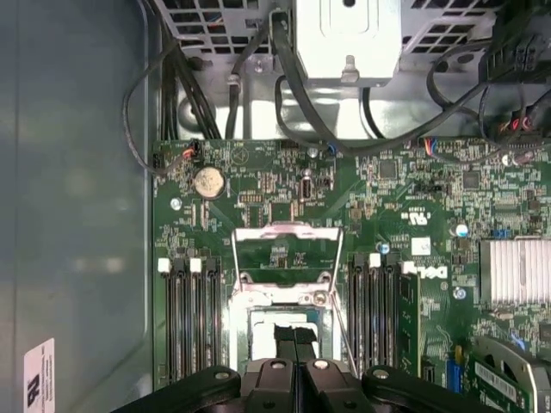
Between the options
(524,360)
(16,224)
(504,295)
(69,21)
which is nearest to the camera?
(16,224)

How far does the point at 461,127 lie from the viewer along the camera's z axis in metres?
0.252

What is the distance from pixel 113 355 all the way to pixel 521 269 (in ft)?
0.857

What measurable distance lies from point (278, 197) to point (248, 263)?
0.166 feet

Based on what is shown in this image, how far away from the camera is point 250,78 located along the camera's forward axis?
0.830ft

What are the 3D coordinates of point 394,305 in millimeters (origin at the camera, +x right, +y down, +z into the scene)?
(83, 65, 233)

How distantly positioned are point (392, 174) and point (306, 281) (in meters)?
0.096

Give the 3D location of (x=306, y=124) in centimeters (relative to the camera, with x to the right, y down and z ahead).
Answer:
(2.4, -6.4, 25.1)

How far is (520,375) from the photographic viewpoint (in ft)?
0.572

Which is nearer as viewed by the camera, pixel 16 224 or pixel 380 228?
pixel 16 224

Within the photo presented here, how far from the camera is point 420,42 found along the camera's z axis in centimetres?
23.0

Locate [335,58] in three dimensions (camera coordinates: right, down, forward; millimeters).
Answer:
(28, -71, 156)

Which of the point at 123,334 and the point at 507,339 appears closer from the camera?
the point at 123,334

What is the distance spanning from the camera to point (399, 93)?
253mm

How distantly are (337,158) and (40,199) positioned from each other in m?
0.176

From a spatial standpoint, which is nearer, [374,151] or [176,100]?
[374,151]

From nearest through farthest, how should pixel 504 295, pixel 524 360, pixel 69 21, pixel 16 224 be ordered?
pixel 16 224 < pixel 69 21 < pixel 524 360 < pixel 504 295

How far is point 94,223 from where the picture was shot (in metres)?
0.166

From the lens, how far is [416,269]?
0.237 metres

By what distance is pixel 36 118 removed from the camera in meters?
0.127

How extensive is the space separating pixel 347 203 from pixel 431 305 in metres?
0.092

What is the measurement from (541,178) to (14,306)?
308 mm

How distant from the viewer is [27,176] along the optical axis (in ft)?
0.399
